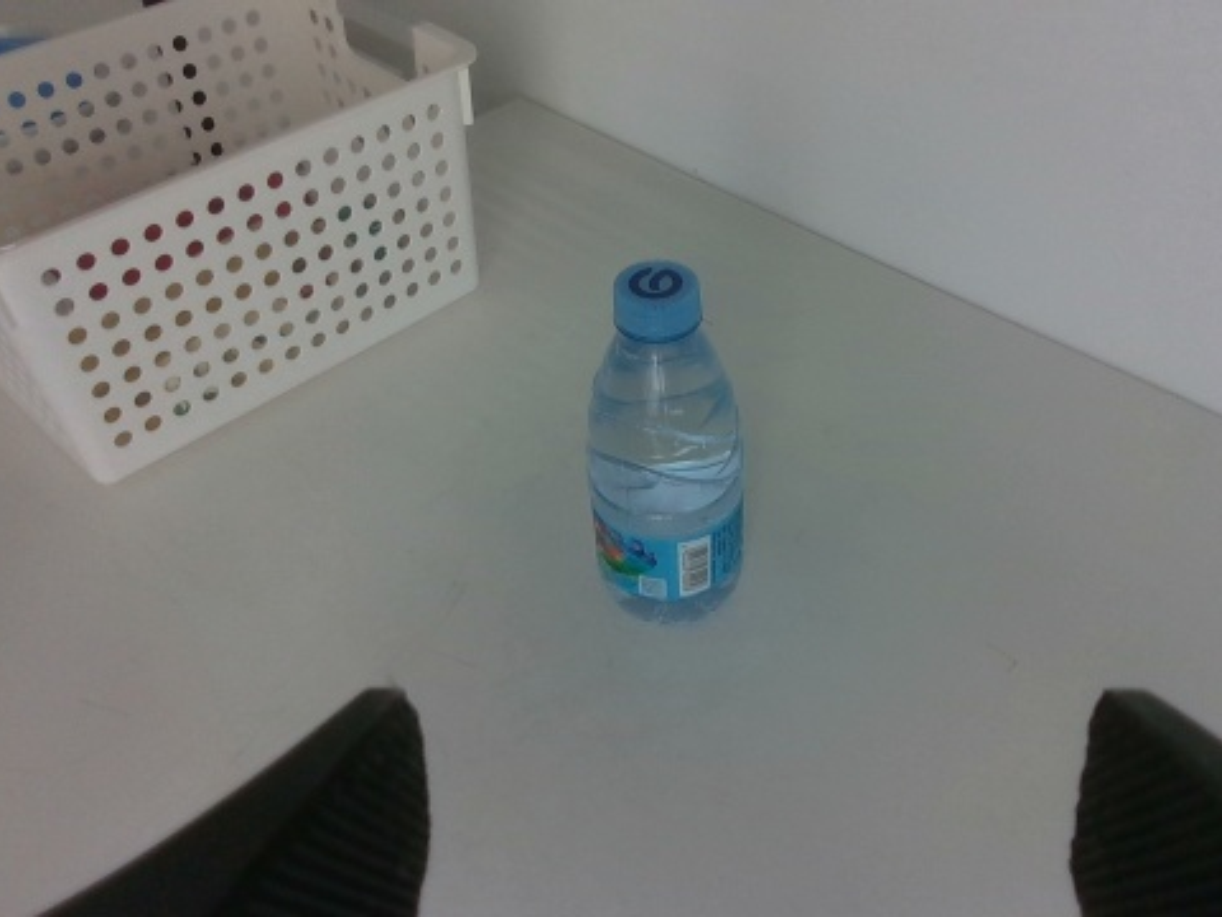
Tearing strips off a print of this image starting at its bottom, which of the bottle at pixel <665, 447> or the dustbin is torn away first?

the bottle

To hold on to the dustbin for as long as possible while panning, which way should the camera go, right or left?

left

If the picture loses rows of pixels from its top, does the dustbin outlast the bottle at pixel <665, 447>?

no

Suppose the picture is shown in a mirror. Does the dustbin then appear on the left?

no

